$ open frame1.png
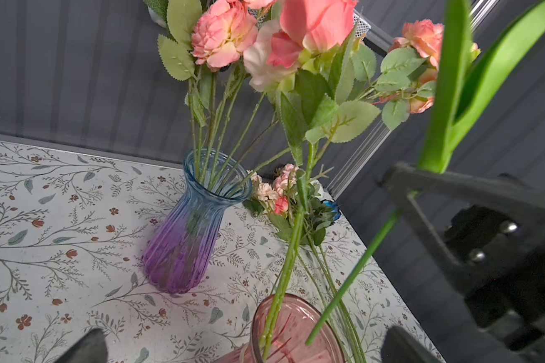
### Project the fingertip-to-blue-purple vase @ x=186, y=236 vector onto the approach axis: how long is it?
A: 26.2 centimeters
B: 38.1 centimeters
A

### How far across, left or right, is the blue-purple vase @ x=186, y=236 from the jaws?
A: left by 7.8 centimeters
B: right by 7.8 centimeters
A

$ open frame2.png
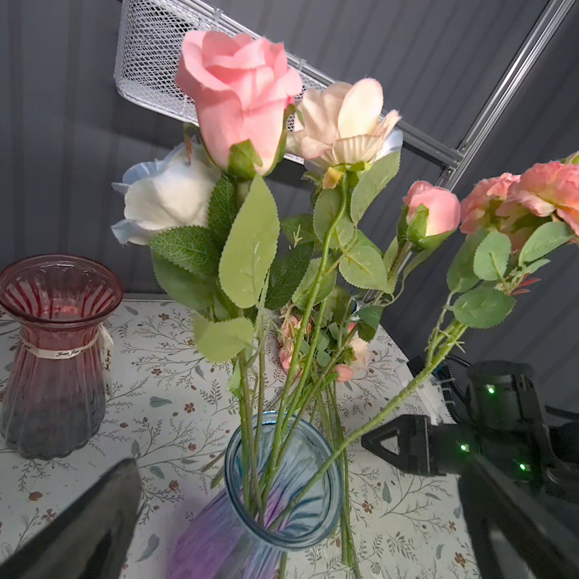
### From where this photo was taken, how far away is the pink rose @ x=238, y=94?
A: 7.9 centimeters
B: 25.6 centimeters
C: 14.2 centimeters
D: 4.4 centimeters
C

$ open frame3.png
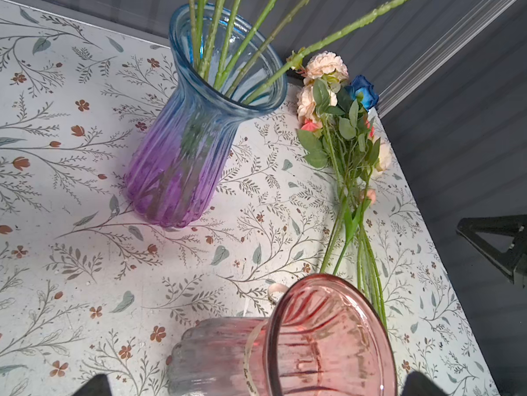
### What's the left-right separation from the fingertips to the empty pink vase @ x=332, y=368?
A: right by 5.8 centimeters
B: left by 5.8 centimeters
A

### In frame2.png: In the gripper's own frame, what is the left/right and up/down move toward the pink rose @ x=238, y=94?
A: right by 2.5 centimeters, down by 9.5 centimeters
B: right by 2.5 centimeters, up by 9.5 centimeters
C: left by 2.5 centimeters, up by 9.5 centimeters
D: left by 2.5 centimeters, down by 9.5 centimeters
C

